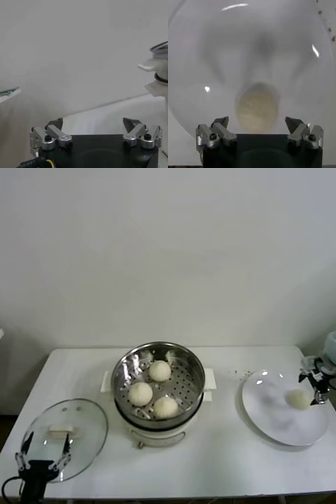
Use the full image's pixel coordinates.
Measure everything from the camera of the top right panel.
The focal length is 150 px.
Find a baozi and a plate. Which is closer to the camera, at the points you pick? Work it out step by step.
Baozi: at (257, 106), depth ≈ 30.5 cm
Plate: at (194, 64), depth ≈ 27.4 cm
Depths: 27.4 < 30.5
Closer to the camera: plate
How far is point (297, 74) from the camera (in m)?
0.309
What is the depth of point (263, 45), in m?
0.289
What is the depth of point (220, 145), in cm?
14.6
